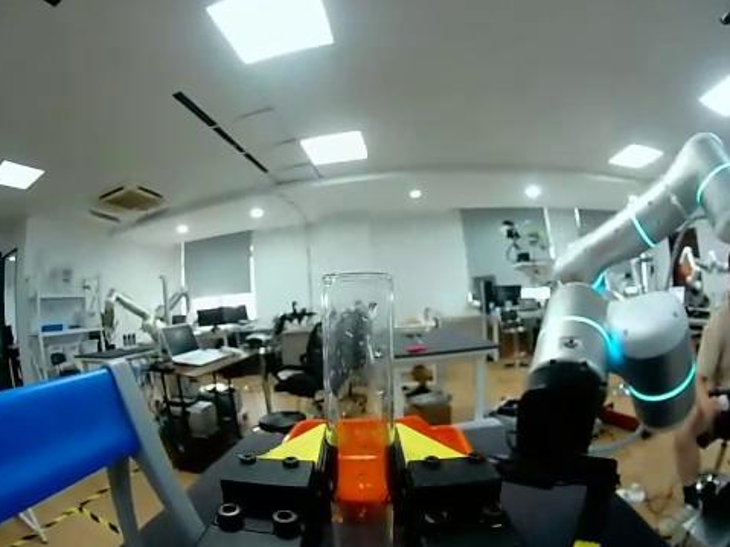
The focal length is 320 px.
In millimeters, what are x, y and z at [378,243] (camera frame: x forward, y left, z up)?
(5309, -226, 501)

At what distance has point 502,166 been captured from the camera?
3.709 metres

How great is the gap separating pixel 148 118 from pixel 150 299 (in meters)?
3.860

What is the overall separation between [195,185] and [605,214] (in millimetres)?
6915

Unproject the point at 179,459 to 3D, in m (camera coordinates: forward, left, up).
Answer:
(1.752, 1.338, -1.294)

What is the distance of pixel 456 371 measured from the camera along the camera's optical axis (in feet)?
13.203

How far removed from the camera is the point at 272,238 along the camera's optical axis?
18.035ft

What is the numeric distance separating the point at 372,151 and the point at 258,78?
1.668m

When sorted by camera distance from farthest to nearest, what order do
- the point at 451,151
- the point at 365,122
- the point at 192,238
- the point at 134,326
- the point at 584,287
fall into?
the point at 192,238
the point at 134,326
the point at 451,151
the point at 365,122
the point at 584,287

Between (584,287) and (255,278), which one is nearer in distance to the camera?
(584,287)

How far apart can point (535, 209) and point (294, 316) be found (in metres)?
4.495

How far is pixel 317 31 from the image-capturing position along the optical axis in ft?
4.848

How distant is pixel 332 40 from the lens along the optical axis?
5.184 ft

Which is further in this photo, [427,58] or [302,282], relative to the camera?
[302,282]

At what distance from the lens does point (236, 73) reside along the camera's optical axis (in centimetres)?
176.9

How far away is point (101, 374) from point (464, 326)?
202.61 inches

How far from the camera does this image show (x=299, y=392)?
6.739 feet

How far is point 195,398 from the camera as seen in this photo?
2.378 meters

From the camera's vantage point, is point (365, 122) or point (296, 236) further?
point (296, 236)

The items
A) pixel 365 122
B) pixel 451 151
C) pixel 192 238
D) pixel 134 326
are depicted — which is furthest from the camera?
pixel 192 238

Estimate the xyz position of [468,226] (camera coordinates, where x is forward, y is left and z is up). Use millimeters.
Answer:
(5289, -1754, 825)

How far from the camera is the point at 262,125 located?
8.297 ft

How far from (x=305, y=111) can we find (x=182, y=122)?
1038 millimetres
